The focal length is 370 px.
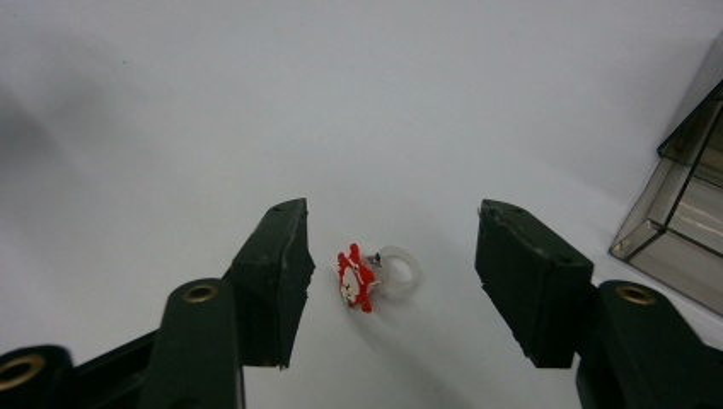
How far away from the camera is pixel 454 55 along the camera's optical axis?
0.828 feet

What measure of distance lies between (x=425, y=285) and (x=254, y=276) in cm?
10.5

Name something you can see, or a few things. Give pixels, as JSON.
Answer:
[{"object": "ring", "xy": [375, 278]}]

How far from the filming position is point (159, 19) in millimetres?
297

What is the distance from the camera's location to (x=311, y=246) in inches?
6.82

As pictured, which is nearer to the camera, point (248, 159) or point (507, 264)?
point (507, 264)

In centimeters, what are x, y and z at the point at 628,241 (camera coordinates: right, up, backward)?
(11.6, -1.6, -16.0)

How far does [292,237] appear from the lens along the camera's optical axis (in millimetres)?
79

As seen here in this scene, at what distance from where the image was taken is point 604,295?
65 mm

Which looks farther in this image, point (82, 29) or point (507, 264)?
point (82, 29)

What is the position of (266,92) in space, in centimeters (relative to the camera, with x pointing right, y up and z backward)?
(-6.0, 7.1, -23.8)

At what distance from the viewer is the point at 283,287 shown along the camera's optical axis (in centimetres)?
7.1

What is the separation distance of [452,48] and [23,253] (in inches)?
10.79

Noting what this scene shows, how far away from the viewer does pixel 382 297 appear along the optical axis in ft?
0.519

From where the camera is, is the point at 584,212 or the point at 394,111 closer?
the point at 584,212

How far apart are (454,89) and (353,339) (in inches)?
6.44

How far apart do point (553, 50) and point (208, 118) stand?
232mm

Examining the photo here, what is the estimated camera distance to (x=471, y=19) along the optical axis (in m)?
0.277
